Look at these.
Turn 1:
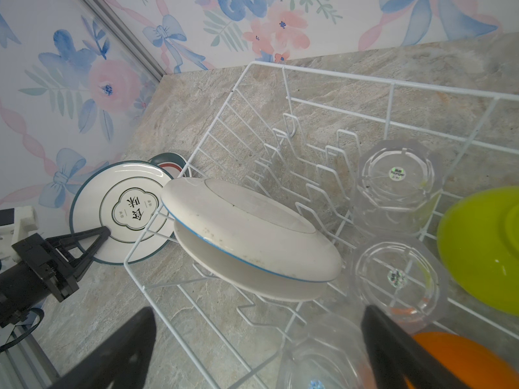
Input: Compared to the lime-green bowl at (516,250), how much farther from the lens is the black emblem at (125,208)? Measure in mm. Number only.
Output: 248
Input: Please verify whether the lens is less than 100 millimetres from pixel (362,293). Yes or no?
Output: no
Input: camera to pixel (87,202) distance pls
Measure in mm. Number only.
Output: 395
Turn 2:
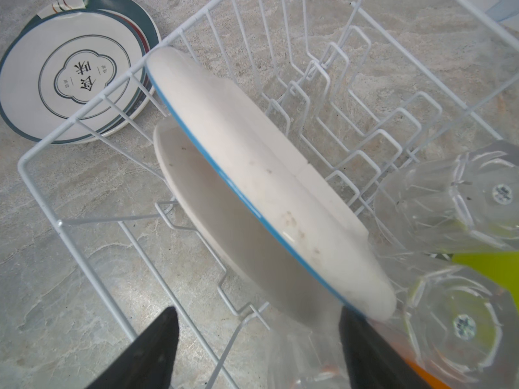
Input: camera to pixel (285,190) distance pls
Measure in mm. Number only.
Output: 69
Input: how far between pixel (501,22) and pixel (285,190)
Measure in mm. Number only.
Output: 445
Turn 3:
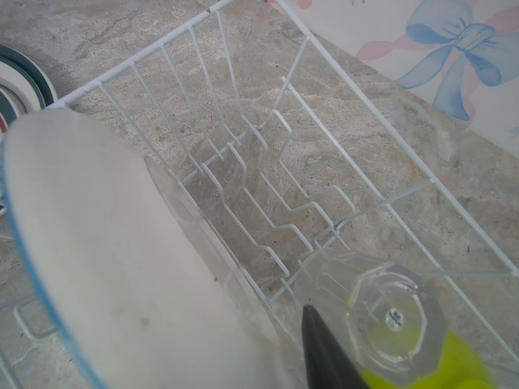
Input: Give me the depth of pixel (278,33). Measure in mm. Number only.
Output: 314
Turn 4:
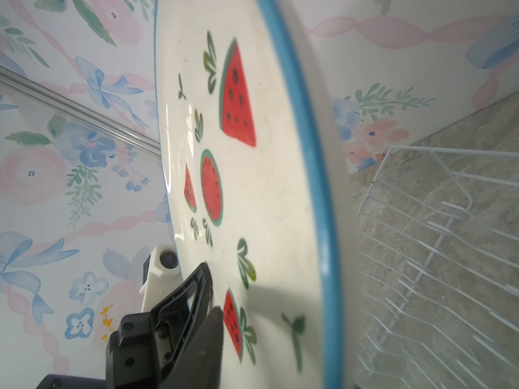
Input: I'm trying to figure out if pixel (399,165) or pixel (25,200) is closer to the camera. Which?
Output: pixel (399,165)
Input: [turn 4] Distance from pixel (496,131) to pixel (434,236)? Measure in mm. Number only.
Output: 160
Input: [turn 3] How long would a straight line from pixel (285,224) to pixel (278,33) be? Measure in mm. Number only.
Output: 256
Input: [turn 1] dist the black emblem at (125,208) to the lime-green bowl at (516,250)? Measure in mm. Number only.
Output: 514
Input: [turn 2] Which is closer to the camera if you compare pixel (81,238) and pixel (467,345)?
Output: pixel (467,345)
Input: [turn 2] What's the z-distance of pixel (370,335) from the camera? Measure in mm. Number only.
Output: 73
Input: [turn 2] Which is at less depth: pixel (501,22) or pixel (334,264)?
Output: pixel (334,264)
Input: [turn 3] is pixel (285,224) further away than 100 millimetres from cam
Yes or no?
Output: yes
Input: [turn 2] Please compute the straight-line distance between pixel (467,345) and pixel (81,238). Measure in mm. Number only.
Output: 363
